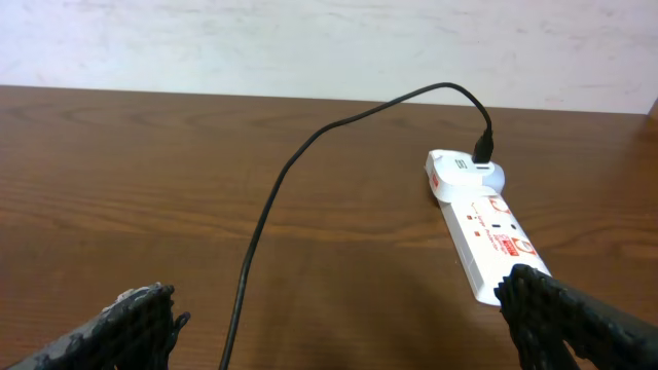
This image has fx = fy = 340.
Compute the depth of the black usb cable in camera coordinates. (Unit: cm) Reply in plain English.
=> The depth of the black usb cable is 33.3 centimetres.
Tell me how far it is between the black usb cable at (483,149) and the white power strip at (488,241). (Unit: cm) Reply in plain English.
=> A straight line from the black usb cable at (483,149) to the white power strip at (488,241) would be 9.3 centimetres long.
